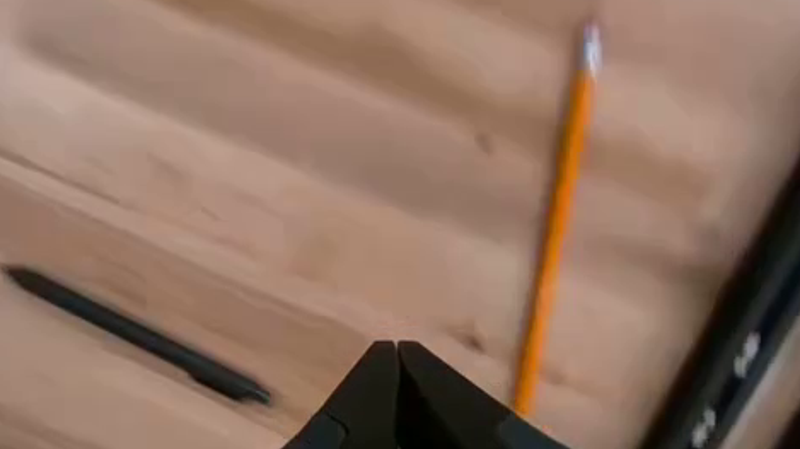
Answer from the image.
1. Trimming the picture from its left side, which would disappear sooner: the black pen at column 133, row 337 or the orange pencil at column 555, row 217?
The black pen
2. To approach the black pen at column 133, row 337 from the side away from the orange pencil at column 555, row 217, do I come in from the right or left, in the camera view?
Left
3. If the robot collected items in top-down order as shown in the photo, which of the orange pencil at column 555, row 217 or the black pen at column 133, row 337 would be collected earlier?
The orange pencil
4. If the items were listed from top to bottom as they appear in the image, would the black pen at column 133, row 337 come before the orange pencil at column 555, row 217?
No
